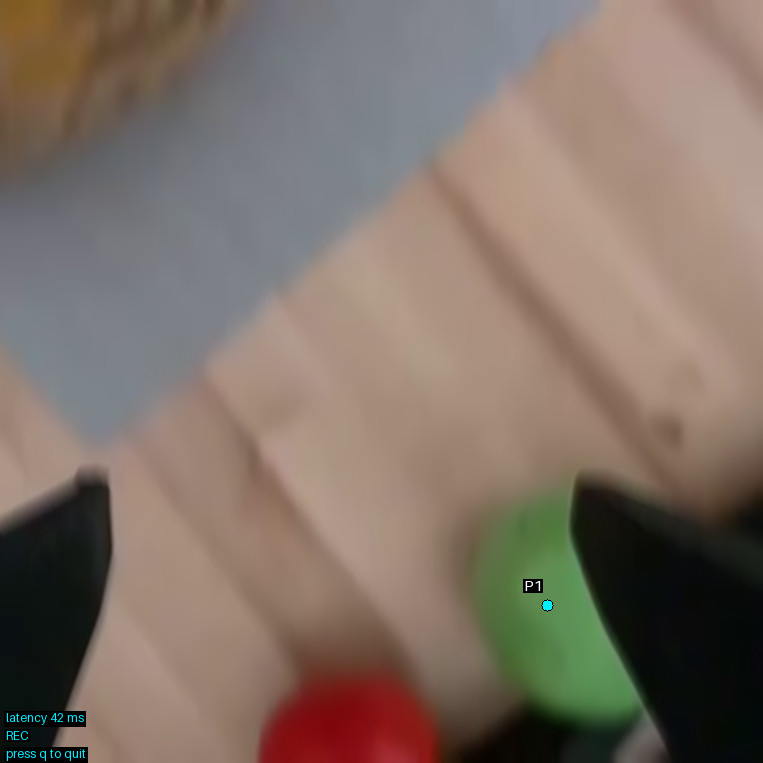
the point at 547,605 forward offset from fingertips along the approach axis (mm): 99
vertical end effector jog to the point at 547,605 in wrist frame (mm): down: 99
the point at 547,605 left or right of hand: right
